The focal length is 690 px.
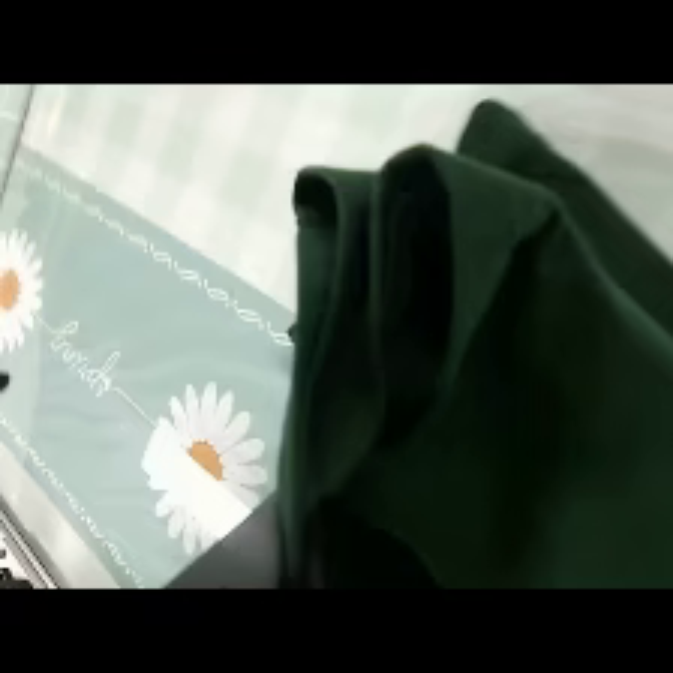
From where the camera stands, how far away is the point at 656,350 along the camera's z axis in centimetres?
30.1

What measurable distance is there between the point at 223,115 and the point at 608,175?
274 mm

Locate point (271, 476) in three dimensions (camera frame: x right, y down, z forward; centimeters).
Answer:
(-1.3, 6.8, 45.4)

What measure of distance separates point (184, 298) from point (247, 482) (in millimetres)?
147

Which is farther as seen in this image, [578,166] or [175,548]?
[175,548]

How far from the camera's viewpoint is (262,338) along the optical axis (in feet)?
1.515

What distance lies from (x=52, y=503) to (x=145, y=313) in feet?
0.699

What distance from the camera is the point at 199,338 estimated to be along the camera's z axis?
19.83 inches

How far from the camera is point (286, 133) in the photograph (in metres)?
0.449

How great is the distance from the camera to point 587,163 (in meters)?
0.325

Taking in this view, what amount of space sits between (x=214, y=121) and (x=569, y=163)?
0.263 m

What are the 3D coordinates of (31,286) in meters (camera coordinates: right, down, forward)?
(-0.251, -0.084, 0.663)

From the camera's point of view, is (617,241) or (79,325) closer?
(617,241)

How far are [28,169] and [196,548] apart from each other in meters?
0.409

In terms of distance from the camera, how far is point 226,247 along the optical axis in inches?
19.15

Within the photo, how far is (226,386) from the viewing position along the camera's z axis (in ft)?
1.588

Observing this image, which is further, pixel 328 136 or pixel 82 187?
pixel 82 187

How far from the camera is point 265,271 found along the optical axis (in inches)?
18.15

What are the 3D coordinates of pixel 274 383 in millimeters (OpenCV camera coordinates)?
(-11, 6, 454)

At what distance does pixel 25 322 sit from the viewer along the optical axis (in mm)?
668

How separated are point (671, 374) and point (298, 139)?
26.3 centimetres
